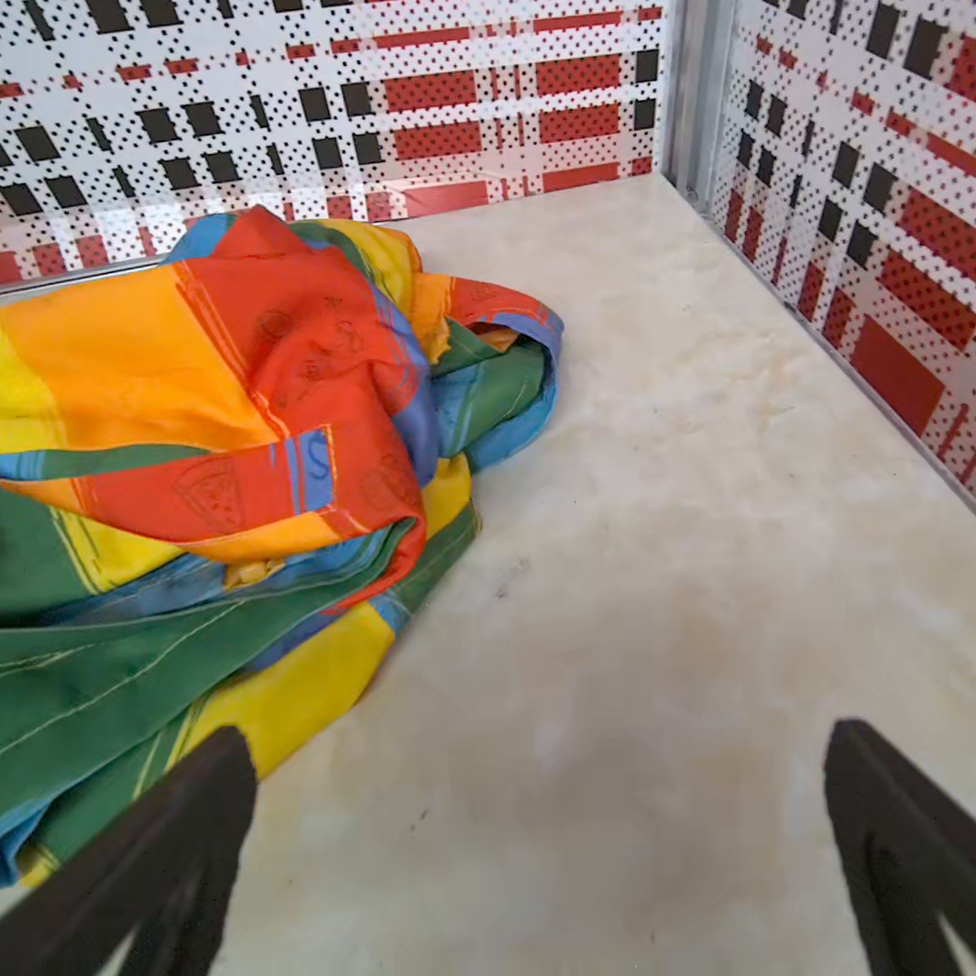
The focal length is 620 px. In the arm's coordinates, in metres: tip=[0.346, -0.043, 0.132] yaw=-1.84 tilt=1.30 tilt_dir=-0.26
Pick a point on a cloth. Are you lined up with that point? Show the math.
Cloth: pixel (116, 534)
Spot straight below the gripper: (555, 941)
Offset right in the picture: about -0.141 m
Offset up in the picture: about 0.091 m
Picture right, in the arm's axes = (cos(yaw), sin(yaw)) = (cos(-1.84), sin(-1.84)) = (-0.266, -0.964)
Picture up, in the arm's axes = (-sin(yaw), cos(yaw)) = (0.964, -0.266)
Move = offset right * picture right + offset up * picture up = -0.141 * (-0.266, -0.964) + 0.091 * (0.964, -0.266) = (0.125, 0.112) m
New position = tip + move = (0.346, -0.043) + (0.125, 0.112) = (0.471, 0.069) m
Distance to move = sqrt(0.125^2 + 0.112^2) = 0.168 m
Lined up (within 0.02 m)? 0.168 >= 0.02, so no
